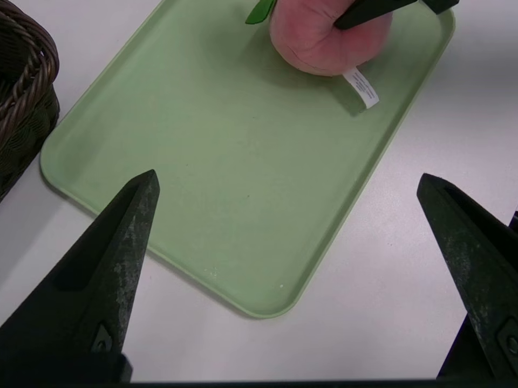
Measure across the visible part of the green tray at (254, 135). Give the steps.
True size ≈ 27.3 cm
Opposite edges: (132, 37), (370, 175)
Size in the image = √((370 - 132)² + (175 - 37)²) = 275 px
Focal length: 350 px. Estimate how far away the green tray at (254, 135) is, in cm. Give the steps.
Distance = focal length · true size / size in the image = 350 · 27.3 / 275 = 34.7 cm
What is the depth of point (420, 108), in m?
0.355
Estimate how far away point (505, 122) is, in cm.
35.7
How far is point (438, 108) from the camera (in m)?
0.356
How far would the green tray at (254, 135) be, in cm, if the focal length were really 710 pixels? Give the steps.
Distance = focal length · true size / size in the image = 710 · 27.3 / 275 = 70.5 cm
